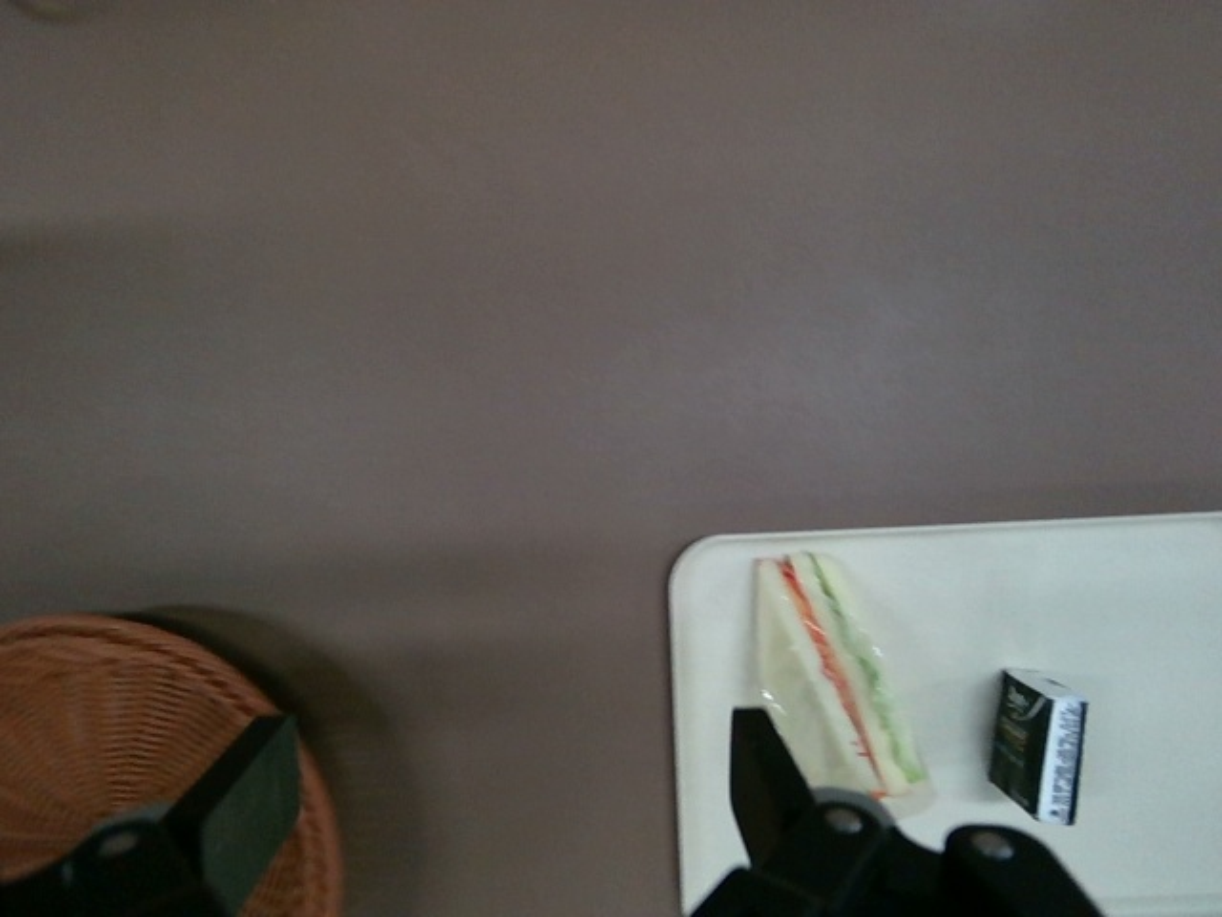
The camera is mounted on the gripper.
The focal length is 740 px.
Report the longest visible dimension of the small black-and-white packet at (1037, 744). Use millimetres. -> That's around 76 millimetres.
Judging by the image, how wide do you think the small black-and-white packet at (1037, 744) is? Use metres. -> About 0.052 metres across.
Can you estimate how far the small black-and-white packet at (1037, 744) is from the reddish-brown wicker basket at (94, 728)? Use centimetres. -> ~55.8 centimetres
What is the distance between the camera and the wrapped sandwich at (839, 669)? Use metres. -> The camera is 0.461 metres from the wrapped sandwich at (839, 669).
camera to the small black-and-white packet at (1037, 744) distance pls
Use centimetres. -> 41.6 centimetres.
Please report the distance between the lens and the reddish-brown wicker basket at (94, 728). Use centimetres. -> 45.0 centimetres.
